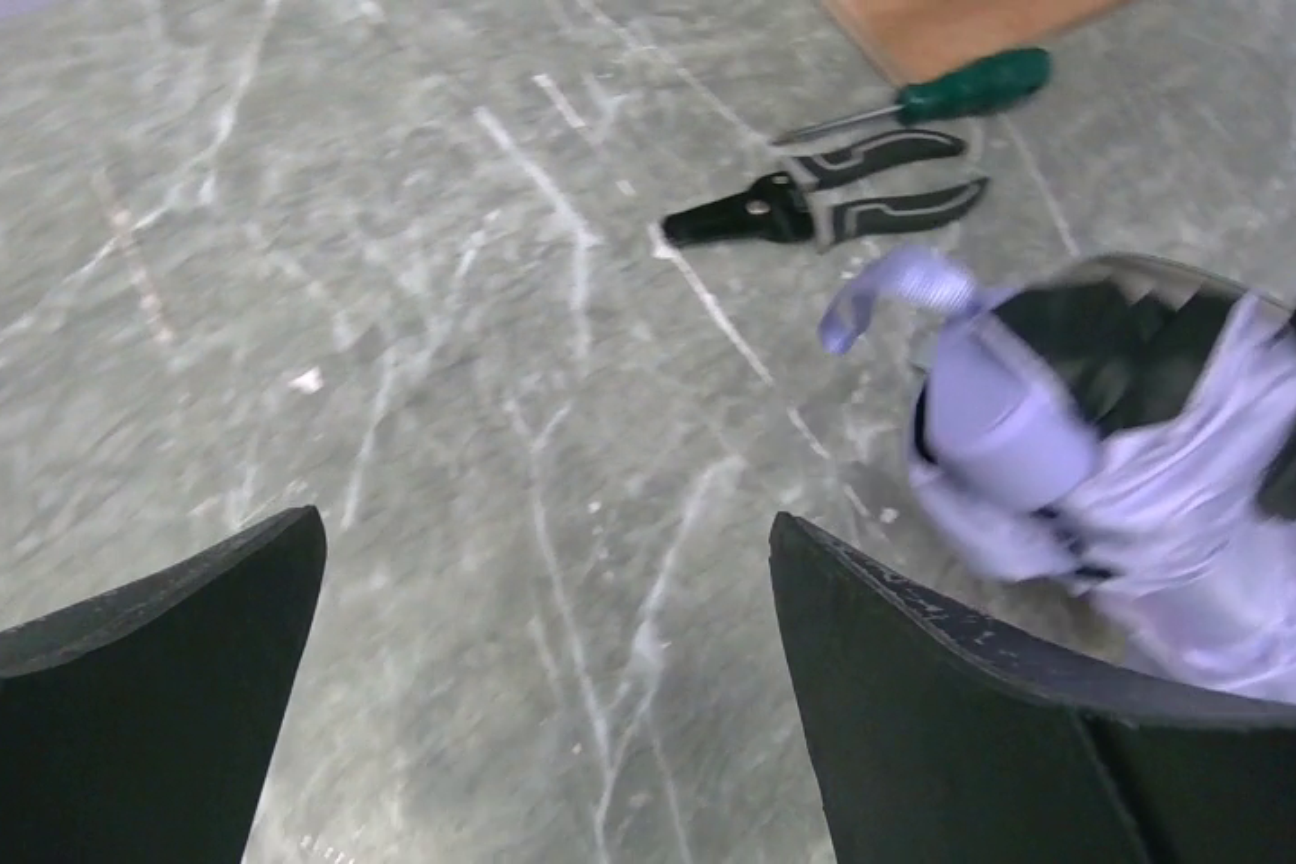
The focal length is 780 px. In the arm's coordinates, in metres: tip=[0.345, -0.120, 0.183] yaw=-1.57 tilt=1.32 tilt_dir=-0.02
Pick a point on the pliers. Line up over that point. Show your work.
Pliers: at (825, 198)
Where the gripper would land: (533, 661)
Error right in the picture ≈ 0.139 m
Error up in the picture ≈ 0.225 m
Picture right, in the arm's axes = (cos(yaw), sin(yaw)) = (cos(-1.57), sin(-1.57)) = (0.001, -1.000)
Picture up, in the arm's axes = (-sin(yaw), cos(yaw)) = (1.000, 0.001)
Move = error right × picture right + error up × picture up = 0.139 × (0.001, -1.000) + 0.225 × (1.000, 0.001) = (0.225, -0.139) m
New position = tip + move = (0.345, -0.120) + (0.225, -0.139) = (0.570, -0.259) m
Distance to move = √(0.225² + (-0.139)²) = 0.264 m
Already lined up (within 0.02 m)? 0.264 ≥ 0.02, so no
